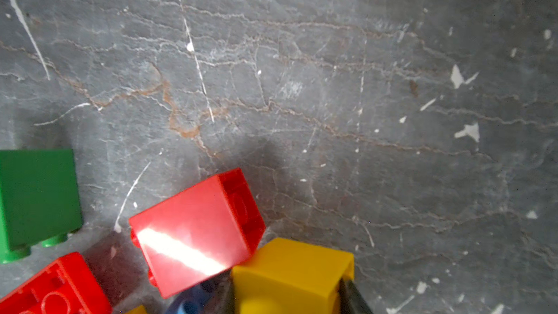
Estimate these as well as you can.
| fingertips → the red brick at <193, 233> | 0.045 m |
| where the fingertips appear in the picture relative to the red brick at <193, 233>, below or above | below |
